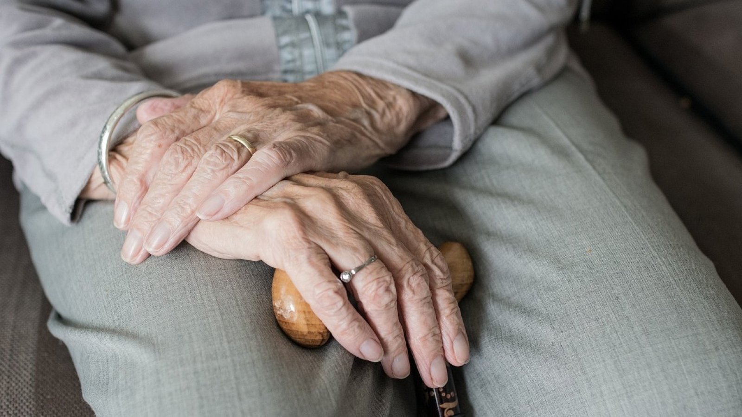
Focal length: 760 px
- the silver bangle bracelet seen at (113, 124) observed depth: 422 mm
